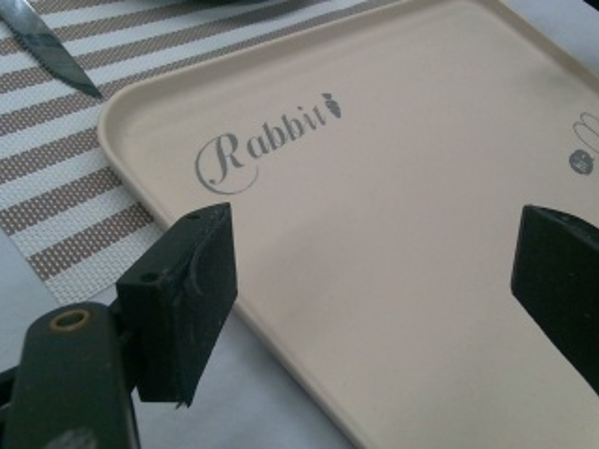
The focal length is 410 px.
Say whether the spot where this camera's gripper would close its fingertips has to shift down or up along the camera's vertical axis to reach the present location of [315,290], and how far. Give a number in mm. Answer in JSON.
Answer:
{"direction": "down", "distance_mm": 26}

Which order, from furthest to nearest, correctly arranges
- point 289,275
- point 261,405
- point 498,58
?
1. point 498,58
2. point 289,275
3. point 261,405

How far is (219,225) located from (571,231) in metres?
0.074

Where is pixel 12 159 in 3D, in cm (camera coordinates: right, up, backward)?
(-11.5, 2.6, -17.3)

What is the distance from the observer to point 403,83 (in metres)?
0.271

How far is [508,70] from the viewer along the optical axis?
322 mm

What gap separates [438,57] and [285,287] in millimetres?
234

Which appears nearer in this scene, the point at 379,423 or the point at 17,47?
the point at 379,423

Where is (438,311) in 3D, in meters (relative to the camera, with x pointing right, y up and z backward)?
(0.064, -0.040, -0.180)

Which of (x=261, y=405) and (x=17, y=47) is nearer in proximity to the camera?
(x=261, y=405)

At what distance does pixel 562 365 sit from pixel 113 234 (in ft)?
0.678

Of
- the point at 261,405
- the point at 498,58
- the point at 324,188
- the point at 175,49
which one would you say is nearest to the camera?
the point at 261,405

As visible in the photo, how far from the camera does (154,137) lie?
19.2 cm

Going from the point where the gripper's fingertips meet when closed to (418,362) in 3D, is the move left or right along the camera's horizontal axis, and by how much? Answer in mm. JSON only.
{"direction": "right", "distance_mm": 30}

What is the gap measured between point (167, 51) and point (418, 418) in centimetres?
22.3

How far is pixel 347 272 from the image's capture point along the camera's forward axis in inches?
7.06

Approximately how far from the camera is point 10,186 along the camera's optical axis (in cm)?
16.6

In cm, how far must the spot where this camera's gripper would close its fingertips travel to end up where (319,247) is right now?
7.4

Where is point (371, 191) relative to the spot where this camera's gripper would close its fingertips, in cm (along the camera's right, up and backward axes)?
(1.9, 1.9, -9.9)

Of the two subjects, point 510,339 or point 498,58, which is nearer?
point 510,339

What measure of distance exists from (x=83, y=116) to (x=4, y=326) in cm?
9.9

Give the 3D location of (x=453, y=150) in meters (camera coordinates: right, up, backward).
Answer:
(0.097, 0.046, -0.247)

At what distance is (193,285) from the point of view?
7.7 cm

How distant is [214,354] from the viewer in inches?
5.91

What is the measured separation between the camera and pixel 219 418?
13.9 cm

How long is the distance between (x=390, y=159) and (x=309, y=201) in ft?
0.200

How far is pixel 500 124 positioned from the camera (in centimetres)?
27.6
